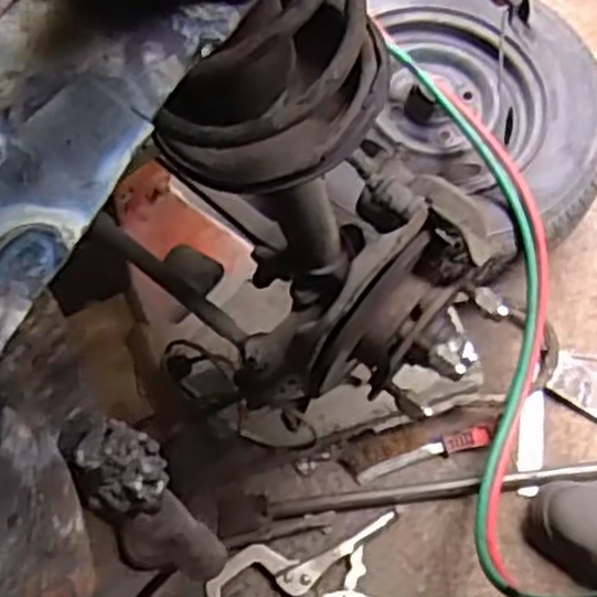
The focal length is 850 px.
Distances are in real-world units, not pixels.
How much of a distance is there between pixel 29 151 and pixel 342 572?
98.7cm

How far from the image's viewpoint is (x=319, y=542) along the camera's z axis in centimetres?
112.2

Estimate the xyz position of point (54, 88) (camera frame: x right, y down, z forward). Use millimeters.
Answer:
(-57, -49, 200)

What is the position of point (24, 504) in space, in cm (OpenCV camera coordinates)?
(-7.9, 5.9, 24.7)

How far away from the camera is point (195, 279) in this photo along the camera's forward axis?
4.085 feet

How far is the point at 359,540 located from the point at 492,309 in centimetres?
48.0

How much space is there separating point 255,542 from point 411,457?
0.787ft

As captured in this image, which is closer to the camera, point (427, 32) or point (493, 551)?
point (493, 551)

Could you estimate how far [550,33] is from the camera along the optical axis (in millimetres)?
1305

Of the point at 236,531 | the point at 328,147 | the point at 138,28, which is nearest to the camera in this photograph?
the point at 138,28

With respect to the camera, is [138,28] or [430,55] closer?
[138,28]

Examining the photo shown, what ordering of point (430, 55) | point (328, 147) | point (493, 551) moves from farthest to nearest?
point (430, 55), point (493, 551), point (328, 147)

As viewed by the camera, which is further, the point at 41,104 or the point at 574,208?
the point at 574,208

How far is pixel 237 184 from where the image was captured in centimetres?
47.2

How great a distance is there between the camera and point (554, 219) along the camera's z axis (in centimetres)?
119.4

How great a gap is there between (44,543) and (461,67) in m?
1.188

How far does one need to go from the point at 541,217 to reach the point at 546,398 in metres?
0.257

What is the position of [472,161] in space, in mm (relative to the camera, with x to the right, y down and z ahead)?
(258, -203, 1245)

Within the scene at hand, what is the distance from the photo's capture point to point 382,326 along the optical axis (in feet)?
2.396

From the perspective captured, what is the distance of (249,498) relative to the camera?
44.67 inches

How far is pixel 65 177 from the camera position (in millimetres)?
192

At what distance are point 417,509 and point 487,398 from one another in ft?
0.591

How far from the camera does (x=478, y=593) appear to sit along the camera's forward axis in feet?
3.627
